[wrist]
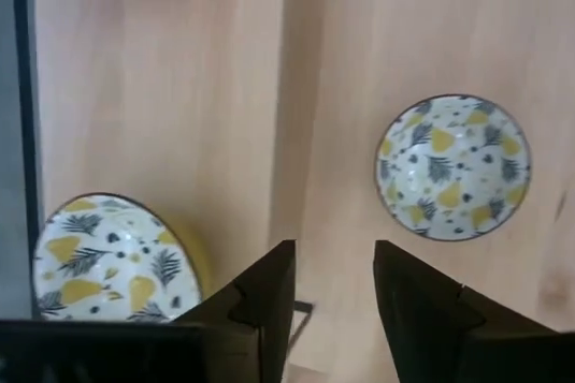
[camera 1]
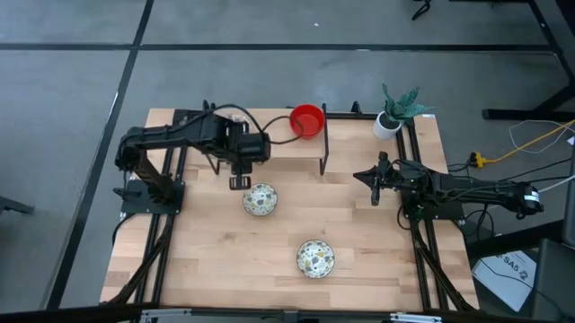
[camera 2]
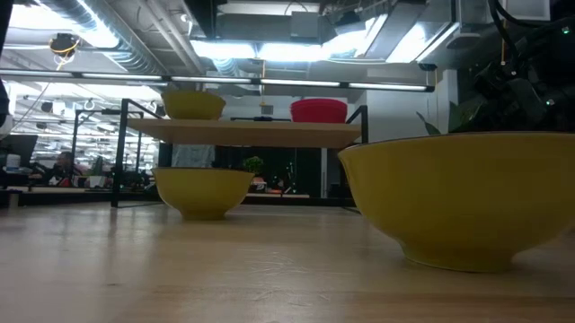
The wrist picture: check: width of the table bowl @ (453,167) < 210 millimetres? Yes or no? Yes
